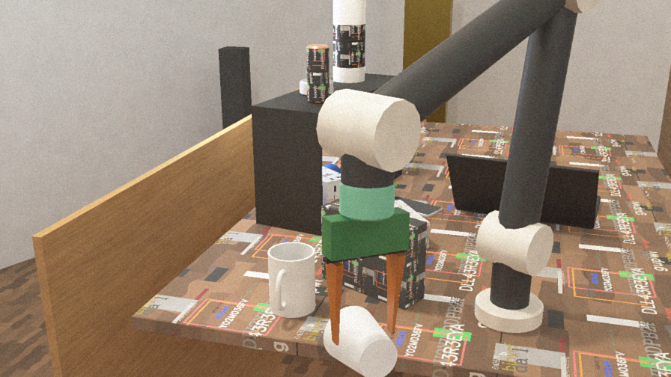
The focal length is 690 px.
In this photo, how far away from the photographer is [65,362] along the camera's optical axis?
4.499 ft

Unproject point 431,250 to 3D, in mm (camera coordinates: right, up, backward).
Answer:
(216, -141, -1554)

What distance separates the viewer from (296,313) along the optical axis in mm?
1269

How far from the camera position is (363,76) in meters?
1.916

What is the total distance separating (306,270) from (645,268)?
2.433 ft

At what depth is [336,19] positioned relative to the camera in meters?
1.857

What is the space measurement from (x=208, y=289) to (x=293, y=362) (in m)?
1.381

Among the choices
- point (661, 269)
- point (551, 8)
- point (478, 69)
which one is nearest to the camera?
point (478, 69)

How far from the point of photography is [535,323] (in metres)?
1.221

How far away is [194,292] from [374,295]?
0.354 m

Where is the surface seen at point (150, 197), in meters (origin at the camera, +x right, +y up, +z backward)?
(-0.435, -0.020, -1.630)

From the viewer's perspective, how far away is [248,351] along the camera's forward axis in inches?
91.62

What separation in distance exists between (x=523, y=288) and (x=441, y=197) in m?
0.696

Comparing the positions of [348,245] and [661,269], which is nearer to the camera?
[348,245]

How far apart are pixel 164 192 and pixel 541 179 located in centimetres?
92.7

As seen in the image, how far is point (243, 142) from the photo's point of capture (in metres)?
2.127

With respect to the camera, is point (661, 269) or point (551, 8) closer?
point (551, 8)

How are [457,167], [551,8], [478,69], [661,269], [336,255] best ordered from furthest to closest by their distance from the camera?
[457,167], [661,269], [551,8], [478,69], [336,255]

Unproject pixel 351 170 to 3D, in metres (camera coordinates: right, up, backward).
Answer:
(0.021, 0.023, -0.880)

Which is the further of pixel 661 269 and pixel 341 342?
pixel 661 269

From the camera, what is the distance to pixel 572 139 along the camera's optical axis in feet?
8.096

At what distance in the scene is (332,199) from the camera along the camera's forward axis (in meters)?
1.764

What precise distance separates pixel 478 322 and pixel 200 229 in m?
0.910
